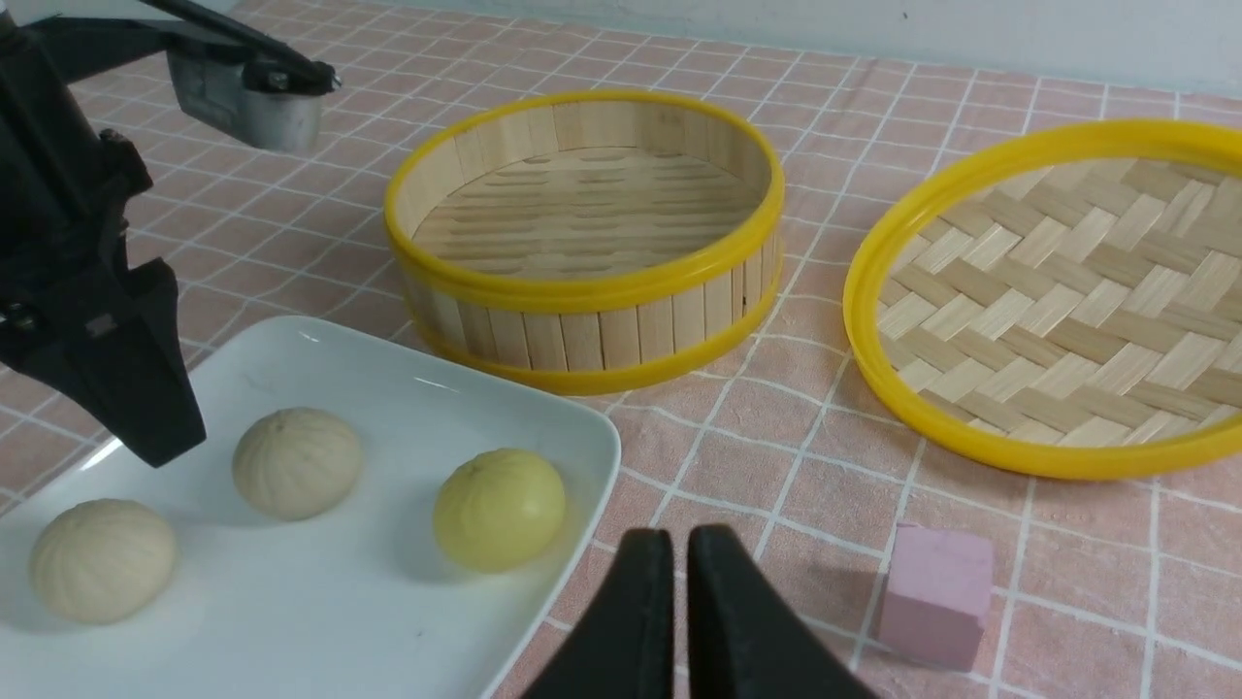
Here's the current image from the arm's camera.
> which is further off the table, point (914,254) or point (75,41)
point (75,41)
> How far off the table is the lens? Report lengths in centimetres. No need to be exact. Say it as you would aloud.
thirty centimetres
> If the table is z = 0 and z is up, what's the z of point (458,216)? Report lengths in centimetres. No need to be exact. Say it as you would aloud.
three centimetres
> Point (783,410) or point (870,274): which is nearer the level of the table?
point (783,410)
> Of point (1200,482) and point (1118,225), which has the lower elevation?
point (1200,482)
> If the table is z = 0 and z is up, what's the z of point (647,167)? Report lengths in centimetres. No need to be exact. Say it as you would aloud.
three centimetres
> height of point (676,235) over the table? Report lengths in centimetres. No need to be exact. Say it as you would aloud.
three centimetres
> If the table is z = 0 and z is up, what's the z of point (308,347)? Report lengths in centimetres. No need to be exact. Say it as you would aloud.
two centimetres
